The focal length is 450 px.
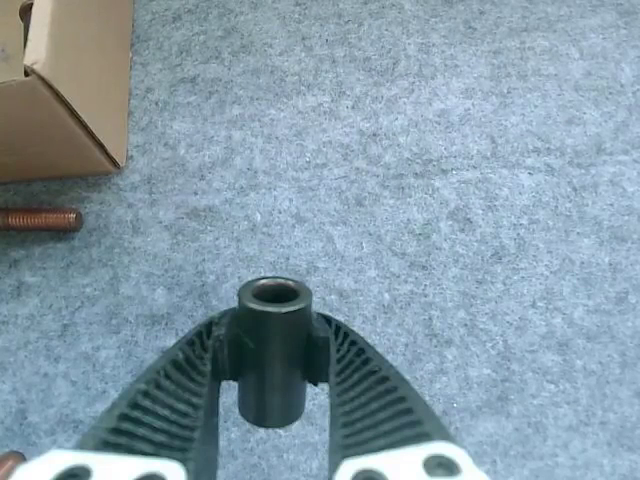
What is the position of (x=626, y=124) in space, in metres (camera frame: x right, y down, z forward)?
(0.138, -0.047, 0.199)

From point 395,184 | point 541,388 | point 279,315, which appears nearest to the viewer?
point 279,315

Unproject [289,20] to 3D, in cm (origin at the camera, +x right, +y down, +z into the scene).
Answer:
(-1.1, -10.5, 22.5)

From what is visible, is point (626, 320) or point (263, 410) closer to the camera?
point (263, 410)

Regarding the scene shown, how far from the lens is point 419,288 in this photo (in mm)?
178

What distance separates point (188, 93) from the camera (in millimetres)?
213

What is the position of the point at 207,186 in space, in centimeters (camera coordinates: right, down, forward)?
(-4.5, -2.0, 19.5)

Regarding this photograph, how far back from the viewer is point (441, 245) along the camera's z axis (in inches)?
7.21

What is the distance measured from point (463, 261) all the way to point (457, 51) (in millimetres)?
104

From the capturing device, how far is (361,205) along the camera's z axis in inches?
7.49

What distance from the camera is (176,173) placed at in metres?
0.198

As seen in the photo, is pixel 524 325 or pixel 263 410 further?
pixel 524 325

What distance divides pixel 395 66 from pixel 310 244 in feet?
0.316

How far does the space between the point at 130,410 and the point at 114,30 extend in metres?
0.177

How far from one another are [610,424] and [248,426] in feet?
0.416

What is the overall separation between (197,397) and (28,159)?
14.5 centimetres

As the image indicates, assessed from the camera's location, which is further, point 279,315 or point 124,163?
point 124,163

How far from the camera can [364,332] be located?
17.3 centimetres

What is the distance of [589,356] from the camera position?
0.166 meters

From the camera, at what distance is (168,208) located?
0.193 m

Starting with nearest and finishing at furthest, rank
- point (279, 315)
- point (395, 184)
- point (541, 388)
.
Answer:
point (279, 315)
point (541, 388)
point (395, 184)

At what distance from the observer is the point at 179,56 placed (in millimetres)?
221

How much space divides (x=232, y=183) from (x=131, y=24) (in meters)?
0.103
